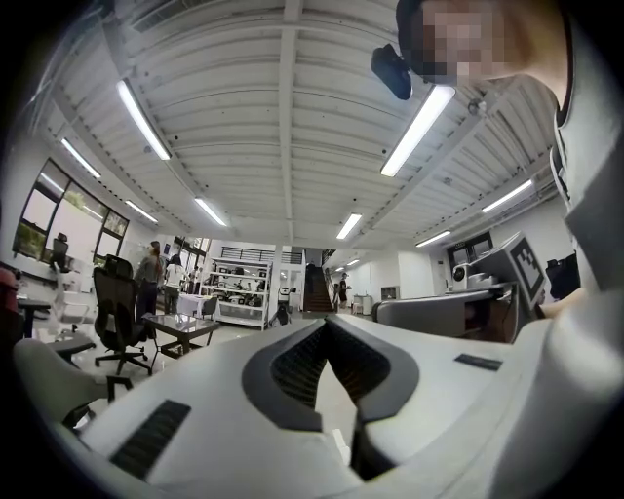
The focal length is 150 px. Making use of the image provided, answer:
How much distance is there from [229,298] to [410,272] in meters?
4.950

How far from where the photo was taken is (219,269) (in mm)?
3585

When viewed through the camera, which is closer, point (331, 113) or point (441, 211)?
point (331, 113)

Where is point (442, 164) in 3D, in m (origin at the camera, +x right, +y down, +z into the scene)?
(1.613, -1.084, 1.429)

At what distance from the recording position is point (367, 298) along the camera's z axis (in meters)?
4.447

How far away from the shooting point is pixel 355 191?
238.2 centimetres

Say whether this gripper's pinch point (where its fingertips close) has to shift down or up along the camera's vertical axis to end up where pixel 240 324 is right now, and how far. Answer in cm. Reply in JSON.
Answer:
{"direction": "down", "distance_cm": 190.0}

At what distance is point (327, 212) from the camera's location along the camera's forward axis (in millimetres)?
3058

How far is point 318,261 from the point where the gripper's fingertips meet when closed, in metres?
5.347

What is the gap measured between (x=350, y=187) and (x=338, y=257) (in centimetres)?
270.3

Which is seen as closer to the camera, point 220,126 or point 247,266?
point 220,126

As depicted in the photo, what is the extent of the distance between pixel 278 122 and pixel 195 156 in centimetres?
135.8

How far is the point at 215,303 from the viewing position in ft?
8.828

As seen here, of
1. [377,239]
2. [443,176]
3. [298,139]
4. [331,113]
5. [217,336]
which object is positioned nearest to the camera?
[331,113]

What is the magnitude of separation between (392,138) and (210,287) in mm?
4601

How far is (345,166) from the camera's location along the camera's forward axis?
6.189 feet

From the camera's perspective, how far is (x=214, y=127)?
3.925ft

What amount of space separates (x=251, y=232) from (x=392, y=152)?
13.326 ft

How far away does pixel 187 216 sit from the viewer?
3.119 meters

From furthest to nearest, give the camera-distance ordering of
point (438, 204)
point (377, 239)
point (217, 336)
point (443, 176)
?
point (377, 239)
point (438, 204)
point (217, 336)
point (443, 176)

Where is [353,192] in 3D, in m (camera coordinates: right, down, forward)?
(0.592, -0.937, 2.410)

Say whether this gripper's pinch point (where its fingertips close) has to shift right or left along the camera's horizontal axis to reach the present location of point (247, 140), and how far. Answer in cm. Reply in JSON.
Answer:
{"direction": "left", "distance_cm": 88.8}

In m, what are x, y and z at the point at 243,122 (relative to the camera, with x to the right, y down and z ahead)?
(-0.836, -1.372, 1.214)

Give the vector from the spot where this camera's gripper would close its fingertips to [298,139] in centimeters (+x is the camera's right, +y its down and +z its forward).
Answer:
(-25.0, -132.7, 139.9)

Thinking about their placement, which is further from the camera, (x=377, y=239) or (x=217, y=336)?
(x=377, y=239)

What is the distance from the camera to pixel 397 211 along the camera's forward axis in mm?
2823

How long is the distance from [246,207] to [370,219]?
110.72 inches
